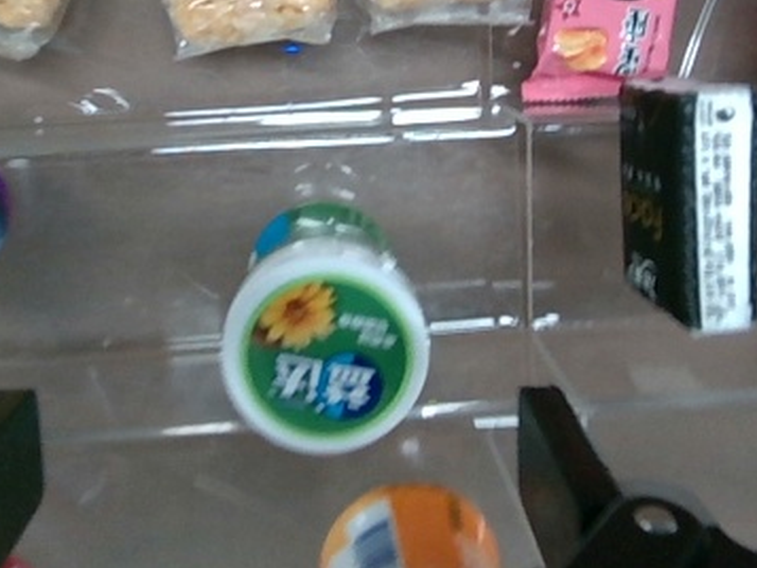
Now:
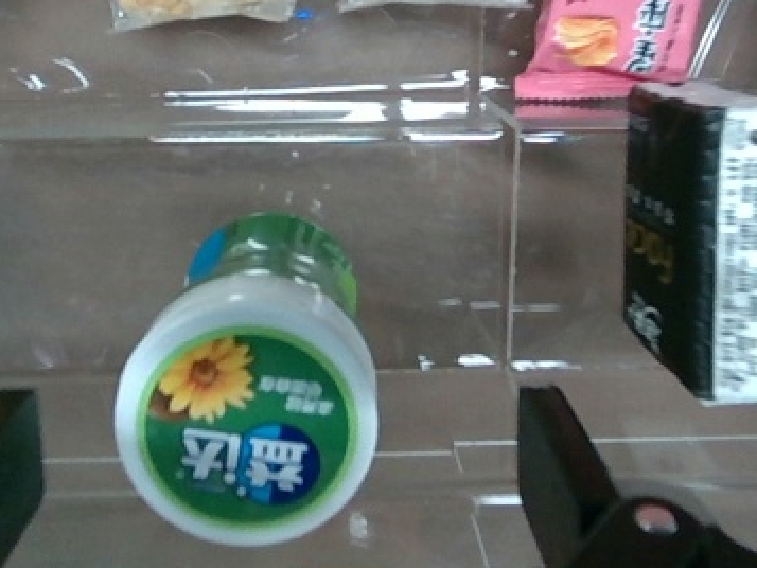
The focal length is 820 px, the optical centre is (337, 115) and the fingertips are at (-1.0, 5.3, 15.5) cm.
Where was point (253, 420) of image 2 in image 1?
[332, 349]
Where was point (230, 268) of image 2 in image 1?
[305, 235]
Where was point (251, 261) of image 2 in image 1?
[321, 230]
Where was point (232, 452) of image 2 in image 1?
[314, 374]
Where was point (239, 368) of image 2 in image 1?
[325, 307]
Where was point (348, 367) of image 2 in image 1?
[407, 309]
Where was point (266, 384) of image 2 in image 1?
[344, 320]
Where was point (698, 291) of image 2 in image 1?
[684, 241]
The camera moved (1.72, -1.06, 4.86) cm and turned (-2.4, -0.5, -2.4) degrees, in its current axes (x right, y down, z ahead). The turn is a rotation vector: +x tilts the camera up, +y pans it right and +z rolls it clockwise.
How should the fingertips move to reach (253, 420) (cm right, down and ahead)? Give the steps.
Match in image 1: (332, 349)
Lens distortion: small
Without the rotation = (332, 349) rotated by (2.4, 0.5, 2.4) degrees = (330, 312)
Parallax in y = 312 − 420 = -108 px
Pixels from centre = 312 − 115 = 197 px
Depth = (focal length × move down − pixels from centre × move ahead) ÷ parallax = (820 × (-1.06) − 197 × 4.86) ÷ (-108) = (-869.2 − 957.42) ÷ (-108) = -1826.62 ÷ (-108) = 16.9 cm
Right of the camera = (x − centre x) × depth ÷ focal length = (253 − 337) × 16.9 ÷ 820 = -1.7 cm
Down from the camera = (y − centre y) × depth ÷ focal length = (420 − 115) × 16.9 ÷ 820 = 6.3 cm
From the fingertips = (right, down, depth) − fingertips = (-1.7, 6.3, 16.9) − (-1.0, 5.3, 15.5) = (-0.7, 1.0, 1.4) cm
Would the fingertips close on that exact spot? maybe
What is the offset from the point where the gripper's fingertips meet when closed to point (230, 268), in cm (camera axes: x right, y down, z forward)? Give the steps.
Match in image 1: (305, 235)
Lens distortion: small
Without the rotation = (305, 235) rotated by (2.4, 0.5, 2.4) degrees = (308, 199)
Parallax in x = 308 − 230 = 78 px
Pixels from centre = 308 − 337 = -29 px
Depth = (focal length × move right − pixels from centre × move ahead) ÷ parallax = (820 × 1.72 − (-29) × 4.86) ÷ 78 = (1410.4 − (-140.94)) ÷ 78 = 1551.34 ÷ 78 = 19.9 cm
Right of the camera = (x − centre x) × depth ÷ focal length = (230 − 337) × 19.9 ÷ 820 = -2.6 cm
Down from the camera = (y − centre y) × depth ÷ focal length = (268 − 115) × 19.9 ÷ 820 = 3.7 cm
From the fingertips = (right, down, depth) − fingertips = (-2.6, 3.7, 19.9) − (-1.0, 5.3, 15.5) = (-1.6, -1.6, 4.4) cm
Would the fingertips close on that exact spot? no
